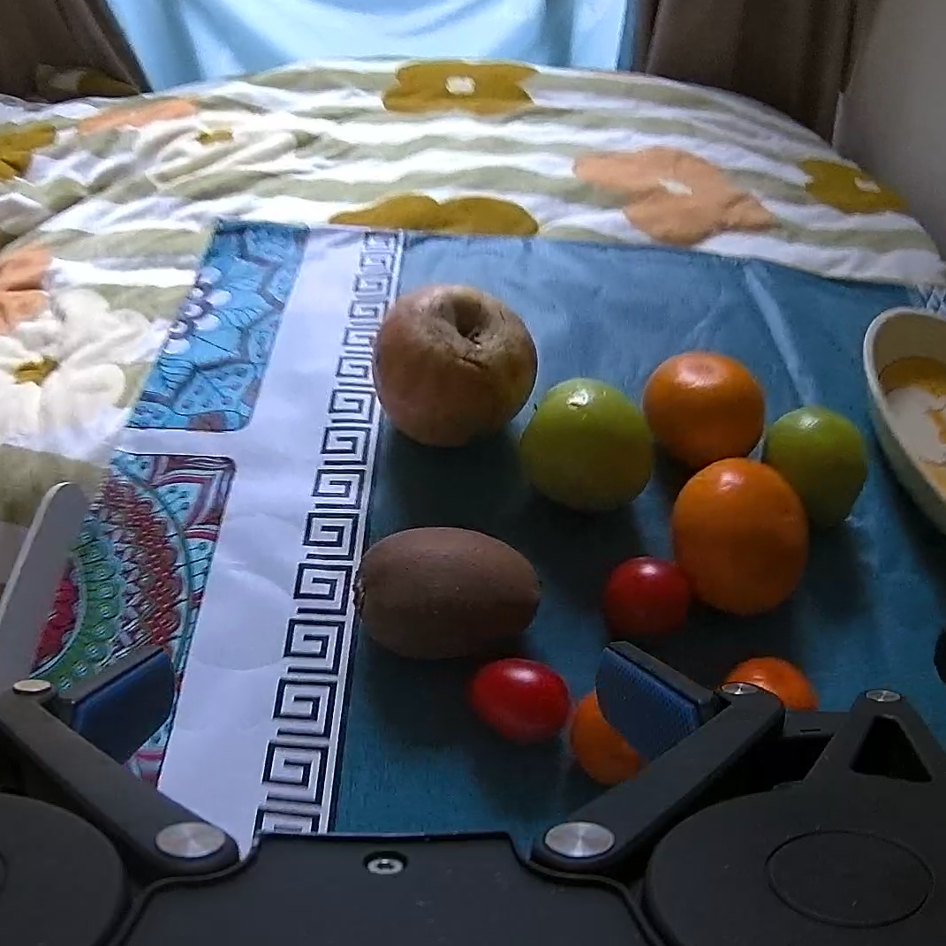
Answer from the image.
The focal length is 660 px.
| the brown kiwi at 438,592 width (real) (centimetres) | 5 |
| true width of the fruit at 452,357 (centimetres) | 7 |
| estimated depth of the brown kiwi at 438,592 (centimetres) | 23 |
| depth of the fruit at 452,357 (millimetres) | 258 |
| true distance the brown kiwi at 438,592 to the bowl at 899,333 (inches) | 14 |
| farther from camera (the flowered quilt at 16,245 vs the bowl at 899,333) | flowered quilt |
